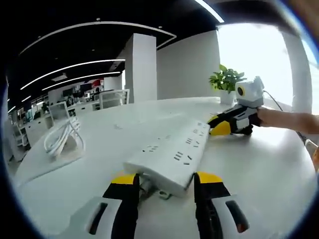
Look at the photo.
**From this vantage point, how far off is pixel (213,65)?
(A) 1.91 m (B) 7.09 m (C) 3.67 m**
(A)

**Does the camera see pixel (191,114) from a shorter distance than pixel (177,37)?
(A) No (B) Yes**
(B)

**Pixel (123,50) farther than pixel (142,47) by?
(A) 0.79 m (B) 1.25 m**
(A)

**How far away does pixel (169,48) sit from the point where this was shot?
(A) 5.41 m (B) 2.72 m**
(B)

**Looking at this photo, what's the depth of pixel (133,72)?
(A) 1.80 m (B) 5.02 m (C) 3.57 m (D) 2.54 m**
(D)

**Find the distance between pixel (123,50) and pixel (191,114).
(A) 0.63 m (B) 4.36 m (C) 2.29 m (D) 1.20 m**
(B)

